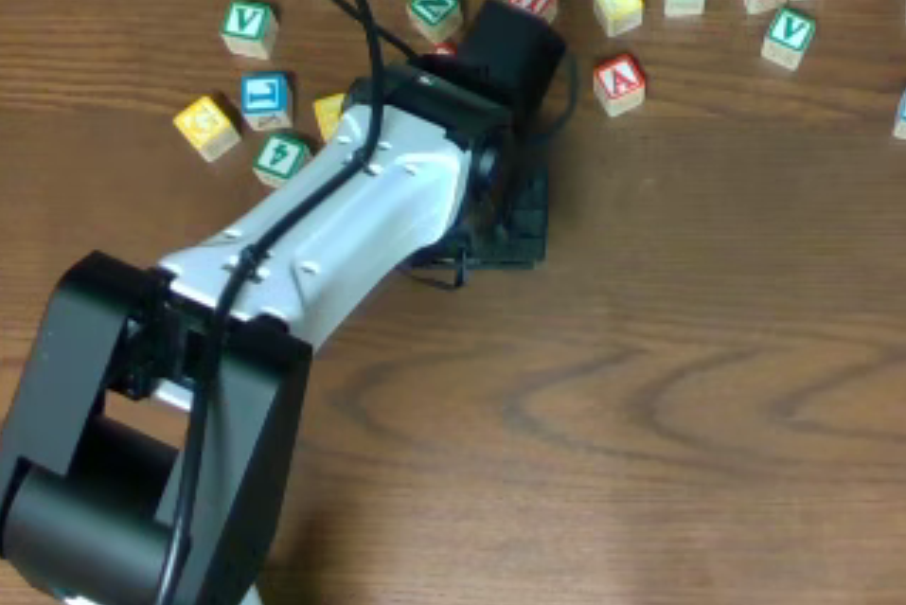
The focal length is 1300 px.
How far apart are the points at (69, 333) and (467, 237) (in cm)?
32.7
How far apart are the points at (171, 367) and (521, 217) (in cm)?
34.6
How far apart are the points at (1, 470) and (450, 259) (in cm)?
37.0
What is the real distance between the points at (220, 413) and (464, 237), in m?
0.32
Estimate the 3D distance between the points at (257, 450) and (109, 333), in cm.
6.7
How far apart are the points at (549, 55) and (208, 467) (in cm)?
35.3
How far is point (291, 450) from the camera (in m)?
0.48
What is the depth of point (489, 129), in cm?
63.3
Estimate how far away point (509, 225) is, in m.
0.81
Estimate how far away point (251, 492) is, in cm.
45.9
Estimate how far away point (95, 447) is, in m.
0.47
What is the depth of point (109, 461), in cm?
47.1
